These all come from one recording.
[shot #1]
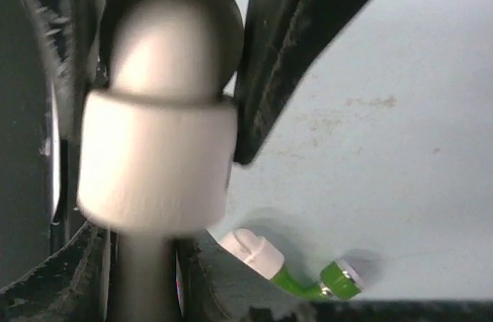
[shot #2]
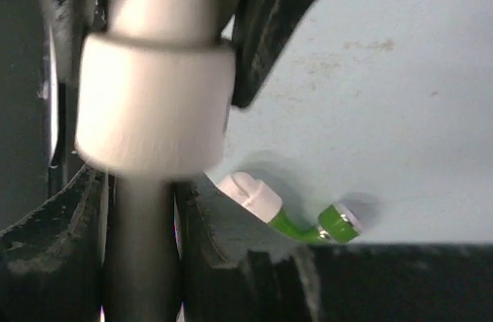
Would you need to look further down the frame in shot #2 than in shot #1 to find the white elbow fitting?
no
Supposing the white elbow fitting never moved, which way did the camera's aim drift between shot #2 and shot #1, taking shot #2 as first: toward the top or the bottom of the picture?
the top
